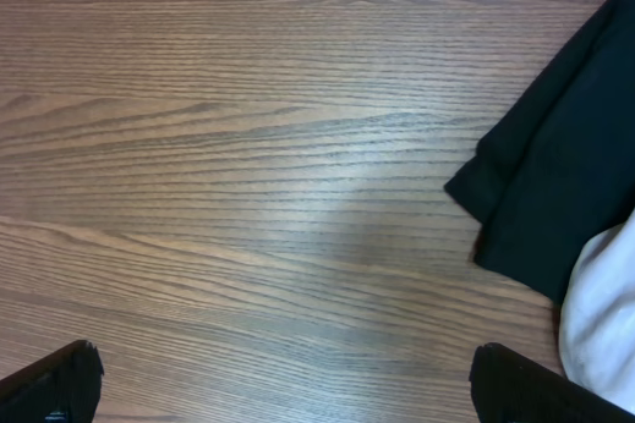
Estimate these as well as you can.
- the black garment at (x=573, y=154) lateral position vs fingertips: Right 7.5 inches
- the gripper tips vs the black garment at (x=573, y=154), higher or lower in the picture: Lower
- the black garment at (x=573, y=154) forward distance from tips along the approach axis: 7.3 inches
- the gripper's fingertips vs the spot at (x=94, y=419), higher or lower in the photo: Higher
